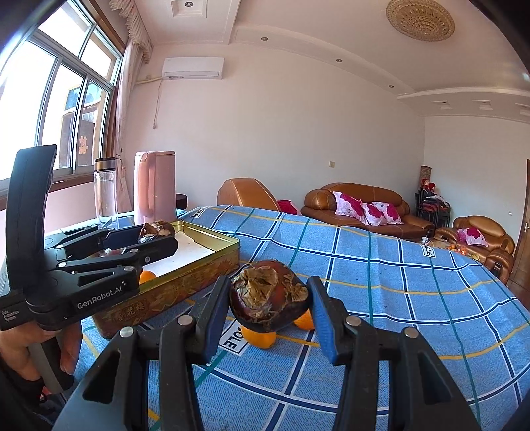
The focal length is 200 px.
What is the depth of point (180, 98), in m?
2.052
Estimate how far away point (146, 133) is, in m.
2.071
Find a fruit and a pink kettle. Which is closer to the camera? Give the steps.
Fruit: pixel (269, 297), depth ≈ 9.8 cm
Pink kettle: pixel (153, 166), depth ≈ 44.4 cm
Comparison: 9.8 < 44.4
Answer: fruit
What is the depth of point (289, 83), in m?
2.333
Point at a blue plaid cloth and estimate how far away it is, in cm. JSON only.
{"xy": [286, 386], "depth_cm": 14.7}
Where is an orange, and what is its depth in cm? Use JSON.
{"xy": [262, 340], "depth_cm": 18.7}
